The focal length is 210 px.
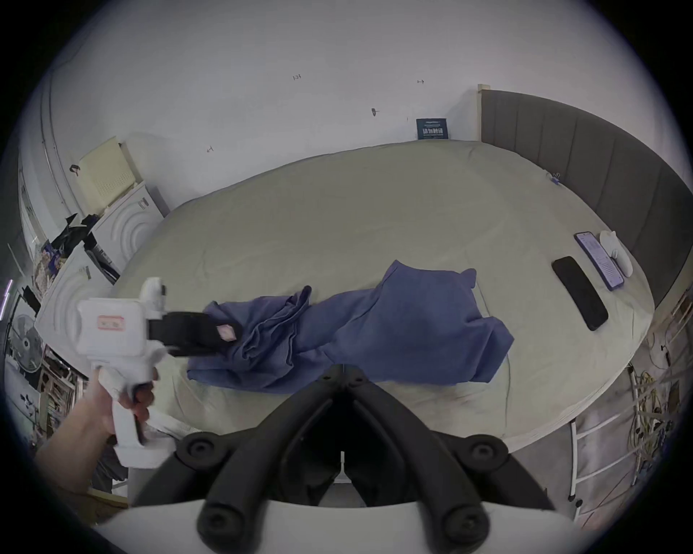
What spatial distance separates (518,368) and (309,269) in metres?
0.35

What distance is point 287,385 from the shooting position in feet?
0.72

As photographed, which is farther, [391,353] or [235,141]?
[235,141]

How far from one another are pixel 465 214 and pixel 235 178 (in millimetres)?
1253

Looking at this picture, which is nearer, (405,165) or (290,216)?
(290,216)

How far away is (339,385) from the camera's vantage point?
0.276 feet

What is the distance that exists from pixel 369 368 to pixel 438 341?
0.07m

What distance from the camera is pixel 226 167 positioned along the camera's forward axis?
1.00 metres

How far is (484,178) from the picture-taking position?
45.9 centimetres

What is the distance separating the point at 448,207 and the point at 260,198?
0.61m

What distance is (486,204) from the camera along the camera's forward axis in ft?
1.24

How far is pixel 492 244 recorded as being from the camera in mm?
303

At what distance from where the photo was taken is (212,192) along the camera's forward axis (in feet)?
3.42

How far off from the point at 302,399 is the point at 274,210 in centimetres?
57.3

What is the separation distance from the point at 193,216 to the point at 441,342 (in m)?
1.08

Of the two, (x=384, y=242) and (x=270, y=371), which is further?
(x=384, y=242)

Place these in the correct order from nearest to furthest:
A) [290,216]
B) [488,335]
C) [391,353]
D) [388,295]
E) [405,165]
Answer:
[488,335] → [391,353] → [388,295] → [290,216] → [405,165]

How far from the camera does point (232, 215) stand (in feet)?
2.05

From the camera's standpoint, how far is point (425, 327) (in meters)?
0.18

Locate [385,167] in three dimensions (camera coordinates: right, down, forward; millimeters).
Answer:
(132, -372, 623)

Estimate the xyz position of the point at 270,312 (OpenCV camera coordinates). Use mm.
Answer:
(-104, 48, 265)

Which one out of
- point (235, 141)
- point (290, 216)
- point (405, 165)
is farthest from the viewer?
point (235, 141)

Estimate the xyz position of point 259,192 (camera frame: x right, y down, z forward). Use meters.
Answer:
(-0.346, -0.338, 0.725)
